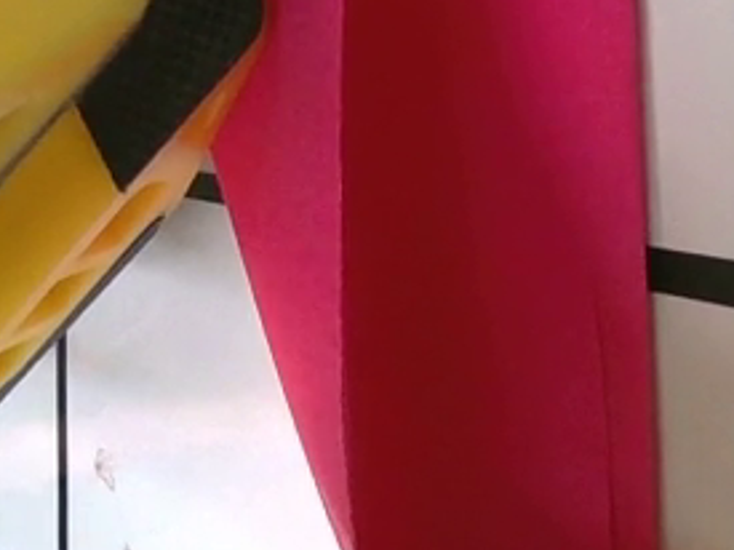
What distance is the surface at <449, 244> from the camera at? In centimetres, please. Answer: 10.3 cm
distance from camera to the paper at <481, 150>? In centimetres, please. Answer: 10.0 cm
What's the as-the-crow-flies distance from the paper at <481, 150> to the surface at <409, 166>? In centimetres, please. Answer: 0.8 cm
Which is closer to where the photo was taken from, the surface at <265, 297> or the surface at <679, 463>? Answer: the surface at <679, 463>
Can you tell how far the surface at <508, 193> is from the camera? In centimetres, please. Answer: 9.9 cm
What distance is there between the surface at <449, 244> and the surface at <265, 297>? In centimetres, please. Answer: 3.8 cm
